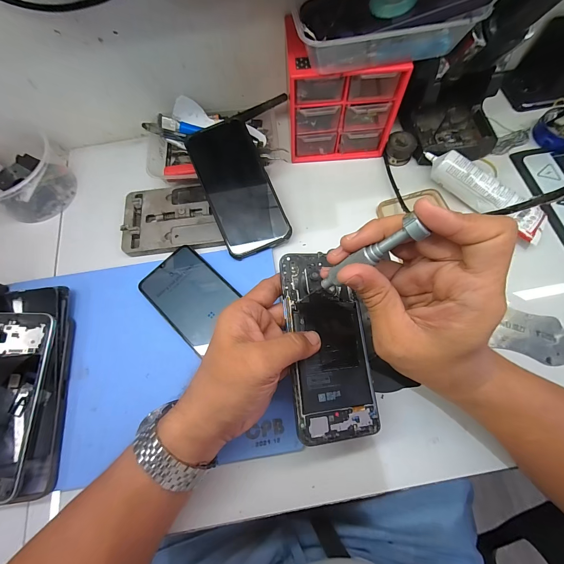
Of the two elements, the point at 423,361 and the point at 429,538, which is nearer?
the point at 423,361

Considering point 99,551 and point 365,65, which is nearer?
point 99,551

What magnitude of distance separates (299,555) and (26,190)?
582 millimetres

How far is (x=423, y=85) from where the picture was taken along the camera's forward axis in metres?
0.346

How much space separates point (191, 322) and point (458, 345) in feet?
0.794

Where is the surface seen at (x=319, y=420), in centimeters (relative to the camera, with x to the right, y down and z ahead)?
(3.0, 11.1, 23.4)

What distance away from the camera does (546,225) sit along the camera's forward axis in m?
0.349

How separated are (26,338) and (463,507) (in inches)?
22.08

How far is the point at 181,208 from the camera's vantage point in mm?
365

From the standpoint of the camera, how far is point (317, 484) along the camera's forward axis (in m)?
0.273

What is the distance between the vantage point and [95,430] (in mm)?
287

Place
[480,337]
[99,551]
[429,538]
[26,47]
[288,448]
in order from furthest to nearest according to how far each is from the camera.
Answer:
1. [429,538]
2. [26,47]
3. [288,448]
4. [99,551]
5. [480,337]

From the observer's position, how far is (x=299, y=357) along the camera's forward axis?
21.9 cm

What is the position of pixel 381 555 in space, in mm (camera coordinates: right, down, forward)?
(122, 337, 360)

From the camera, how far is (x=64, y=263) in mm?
368

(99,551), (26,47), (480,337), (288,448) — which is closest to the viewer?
(480,337)

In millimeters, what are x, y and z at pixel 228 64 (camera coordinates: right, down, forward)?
(-67, -272, 365)

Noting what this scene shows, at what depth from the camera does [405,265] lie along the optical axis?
216 millimetres

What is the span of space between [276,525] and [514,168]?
576mm

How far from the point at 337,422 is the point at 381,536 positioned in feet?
0.842

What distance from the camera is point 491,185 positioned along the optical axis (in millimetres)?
337

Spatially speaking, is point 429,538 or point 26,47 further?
point 429,538

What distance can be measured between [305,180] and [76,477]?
408 mm
